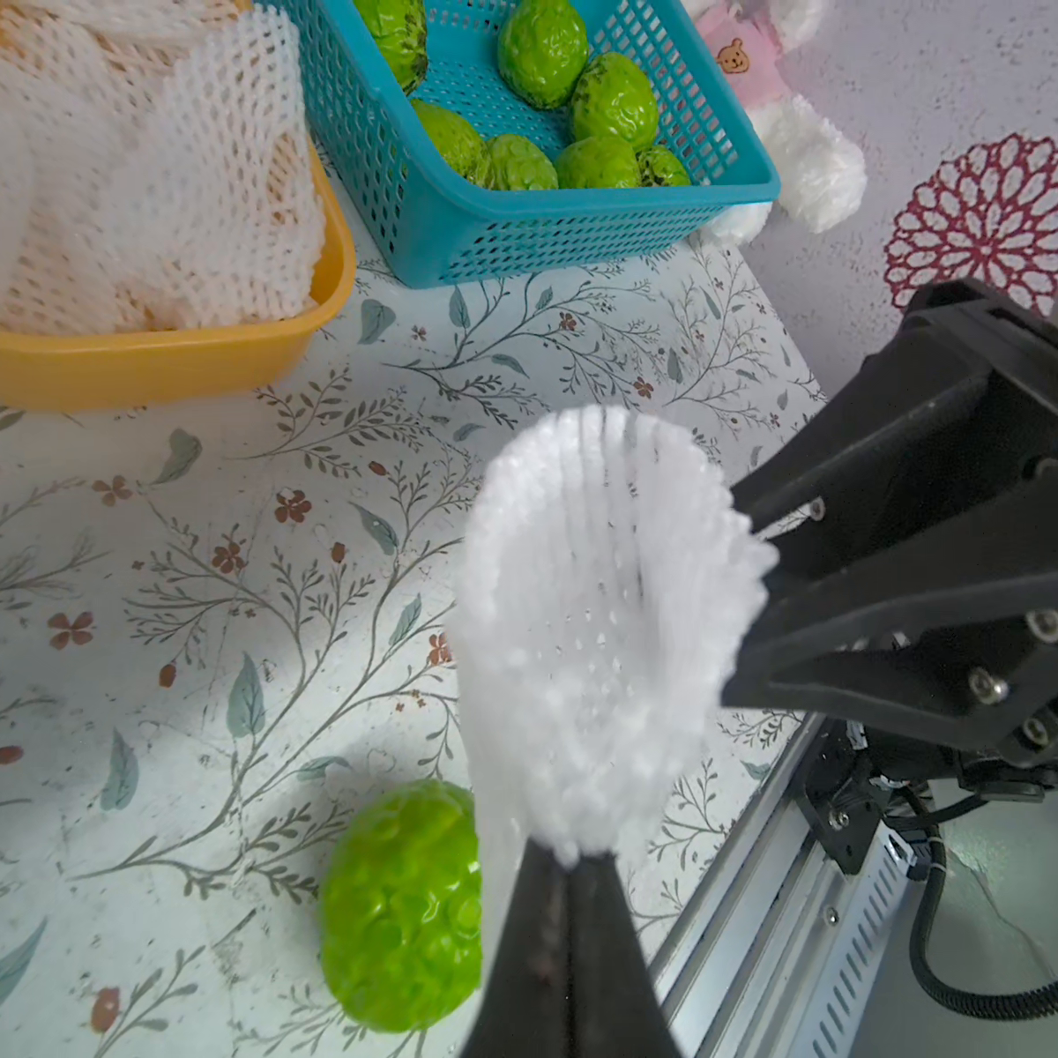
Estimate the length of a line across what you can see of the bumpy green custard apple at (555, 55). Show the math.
True size ≈ 7.1 cm
Opposite edges: (497, 55), (588, 55)
Size in the image = 588 - 497 = 91 px
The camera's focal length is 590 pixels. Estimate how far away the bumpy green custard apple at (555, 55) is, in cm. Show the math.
Depth = focal length · true size / size in the image = 590 · 7.1 / 91 = 46.0 cm
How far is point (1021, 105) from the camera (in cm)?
48.8
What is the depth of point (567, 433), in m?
0.10
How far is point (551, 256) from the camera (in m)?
0.40
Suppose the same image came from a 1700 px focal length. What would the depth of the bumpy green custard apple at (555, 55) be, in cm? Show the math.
Depth = focal length · true size / size in the image = 1700 · 7.1 / 91 = 132.6 cm
